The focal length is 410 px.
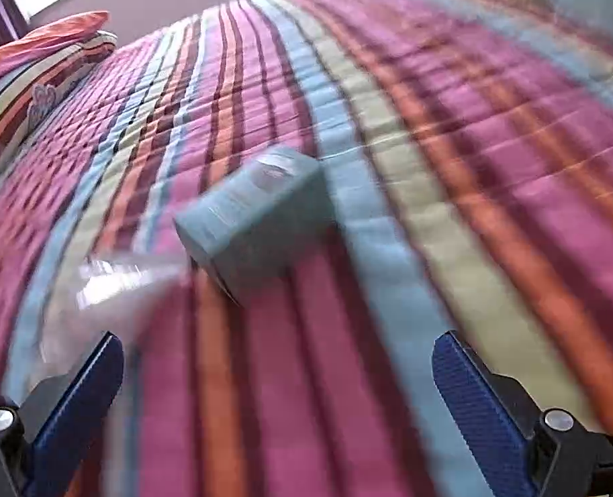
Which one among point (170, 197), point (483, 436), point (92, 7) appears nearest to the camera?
point (483, 436)

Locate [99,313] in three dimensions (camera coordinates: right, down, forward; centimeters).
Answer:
(-13.3, 4.4, 24.2)

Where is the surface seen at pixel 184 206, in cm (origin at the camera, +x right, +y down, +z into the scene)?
(-9.8, -3.4, 32.2)

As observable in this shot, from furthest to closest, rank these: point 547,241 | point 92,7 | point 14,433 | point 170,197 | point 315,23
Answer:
point 92,7, point 315,23, point 170,197, point 547,241, point 14,433

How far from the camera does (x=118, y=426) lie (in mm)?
193

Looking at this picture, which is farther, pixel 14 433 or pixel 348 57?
pixel 348 57

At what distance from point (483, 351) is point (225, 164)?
260mm

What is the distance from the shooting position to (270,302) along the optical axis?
229mm

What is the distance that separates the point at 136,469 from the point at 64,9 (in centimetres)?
282.0

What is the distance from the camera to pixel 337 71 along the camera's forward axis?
0.431 m

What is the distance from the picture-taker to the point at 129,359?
0.225 meters

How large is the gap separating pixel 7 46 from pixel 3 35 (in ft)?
6.228

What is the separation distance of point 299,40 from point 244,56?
0.091 meters

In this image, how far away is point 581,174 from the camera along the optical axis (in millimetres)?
225

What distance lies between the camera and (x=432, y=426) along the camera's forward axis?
0.155m

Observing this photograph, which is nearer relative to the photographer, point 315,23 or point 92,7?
point 315,23

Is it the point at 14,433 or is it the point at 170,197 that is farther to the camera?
the point at 170,197

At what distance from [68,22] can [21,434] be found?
1327 mm

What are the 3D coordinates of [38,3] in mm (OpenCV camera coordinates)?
(-1737, -1590, 1930)

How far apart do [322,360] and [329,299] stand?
1.44 inches

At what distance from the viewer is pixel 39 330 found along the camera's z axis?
26.6 cm

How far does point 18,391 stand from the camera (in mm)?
228

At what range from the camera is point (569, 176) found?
0.227 metres
